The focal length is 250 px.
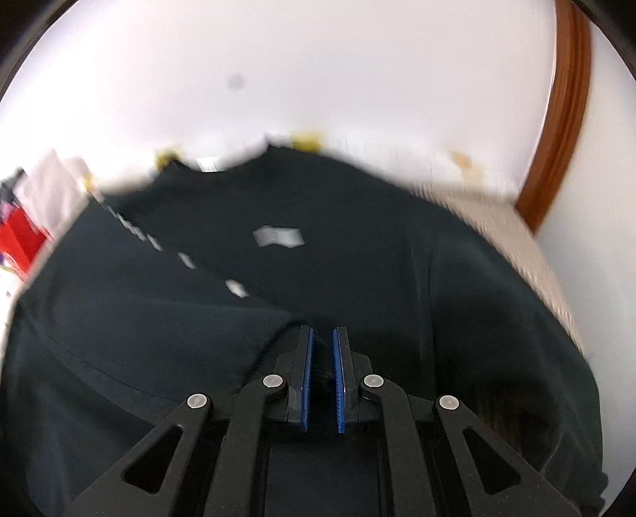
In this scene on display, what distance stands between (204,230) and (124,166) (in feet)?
1.128

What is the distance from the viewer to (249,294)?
215mm

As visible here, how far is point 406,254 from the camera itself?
248 millimetres

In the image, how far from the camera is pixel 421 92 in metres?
0.278

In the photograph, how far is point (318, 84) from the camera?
0.935 ft

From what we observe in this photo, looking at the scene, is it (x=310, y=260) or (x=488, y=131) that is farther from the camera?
(x=488, y=131)

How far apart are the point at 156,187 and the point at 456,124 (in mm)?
487

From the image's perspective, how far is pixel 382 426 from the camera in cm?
6.2

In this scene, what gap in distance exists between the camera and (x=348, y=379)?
8.3 centimetres

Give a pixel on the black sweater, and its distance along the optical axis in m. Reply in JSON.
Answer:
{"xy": [357, 254], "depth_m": 0.249}

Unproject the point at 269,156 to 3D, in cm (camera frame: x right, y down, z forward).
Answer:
(-8.0, -16.5, 33.2)

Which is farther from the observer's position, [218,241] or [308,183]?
[308,183]

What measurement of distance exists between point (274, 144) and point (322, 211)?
16.2 centimetres

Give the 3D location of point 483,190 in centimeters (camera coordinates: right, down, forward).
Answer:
(26.0, -12.8, 32.9)

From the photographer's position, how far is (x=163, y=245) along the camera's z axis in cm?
25.5

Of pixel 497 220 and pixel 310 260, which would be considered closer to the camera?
pixel 310 260

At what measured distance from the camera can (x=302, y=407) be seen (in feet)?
0.235

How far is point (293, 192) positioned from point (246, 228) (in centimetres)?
8.4
